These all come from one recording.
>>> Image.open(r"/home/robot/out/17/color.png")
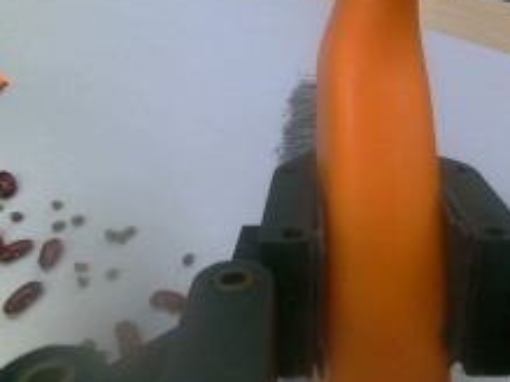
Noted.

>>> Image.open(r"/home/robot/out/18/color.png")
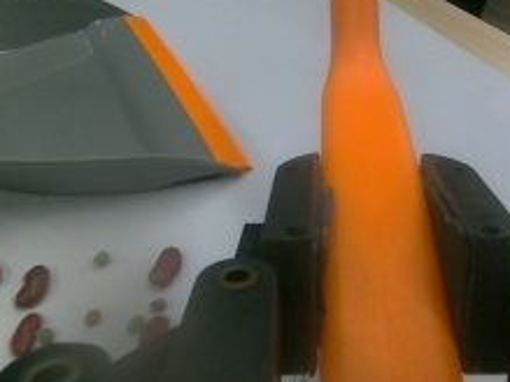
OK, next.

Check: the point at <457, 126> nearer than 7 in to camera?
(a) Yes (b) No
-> b
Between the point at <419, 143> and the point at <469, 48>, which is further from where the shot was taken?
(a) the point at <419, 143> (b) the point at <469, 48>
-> b
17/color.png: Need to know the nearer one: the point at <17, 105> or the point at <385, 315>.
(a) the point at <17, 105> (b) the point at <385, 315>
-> b
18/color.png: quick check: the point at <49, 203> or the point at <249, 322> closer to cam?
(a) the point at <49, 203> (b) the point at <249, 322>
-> b
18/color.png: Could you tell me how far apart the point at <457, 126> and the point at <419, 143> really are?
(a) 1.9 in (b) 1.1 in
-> b
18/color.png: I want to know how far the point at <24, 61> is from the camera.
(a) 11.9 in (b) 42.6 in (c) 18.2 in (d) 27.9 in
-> a
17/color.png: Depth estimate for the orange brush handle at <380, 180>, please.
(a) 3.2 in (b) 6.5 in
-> a
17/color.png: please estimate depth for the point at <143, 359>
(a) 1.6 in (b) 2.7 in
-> b
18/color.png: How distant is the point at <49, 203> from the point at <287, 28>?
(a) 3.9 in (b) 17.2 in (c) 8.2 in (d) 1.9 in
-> c
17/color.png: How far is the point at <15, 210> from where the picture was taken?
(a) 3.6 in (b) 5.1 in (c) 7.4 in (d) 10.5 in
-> d
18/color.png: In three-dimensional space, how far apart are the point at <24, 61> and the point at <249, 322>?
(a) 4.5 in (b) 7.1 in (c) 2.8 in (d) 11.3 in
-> d
